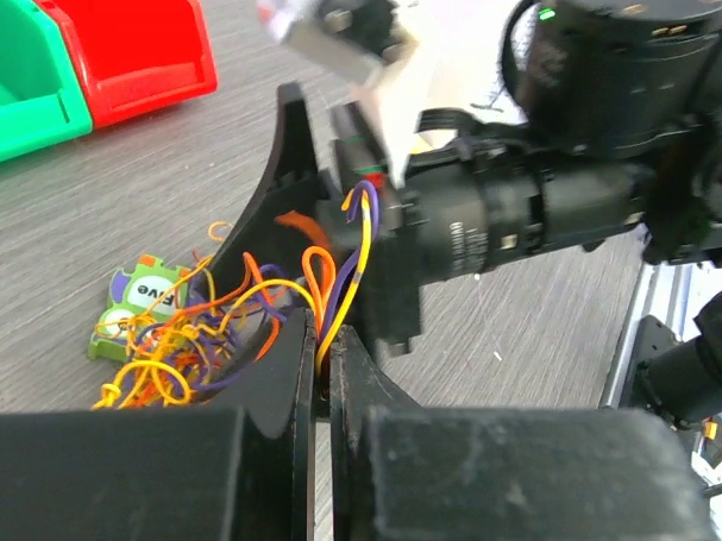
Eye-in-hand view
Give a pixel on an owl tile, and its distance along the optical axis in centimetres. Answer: x=139, y=295, 30 cm
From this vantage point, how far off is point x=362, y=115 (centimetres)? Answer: Depth: 18 cm.
